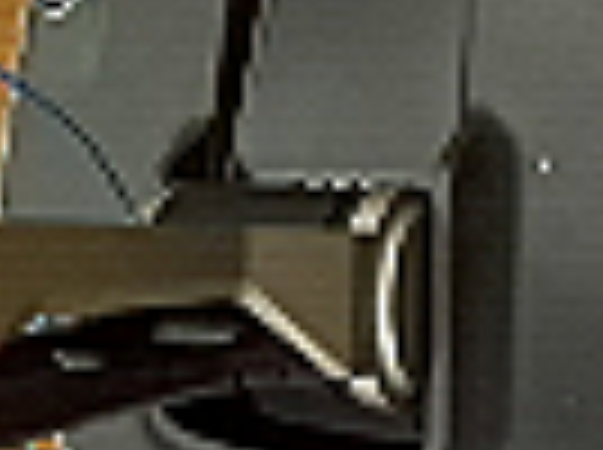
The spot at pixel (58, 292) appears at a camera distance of 25 cm.
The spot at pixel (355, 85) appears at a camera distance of 58 cm.
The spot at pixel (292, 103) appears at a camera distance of 60 cm.
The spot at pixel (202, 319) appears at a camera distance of 37 cm.
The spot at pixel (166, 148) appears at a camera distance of 61 cm.
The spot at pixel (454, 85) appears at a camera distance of 53 cm.
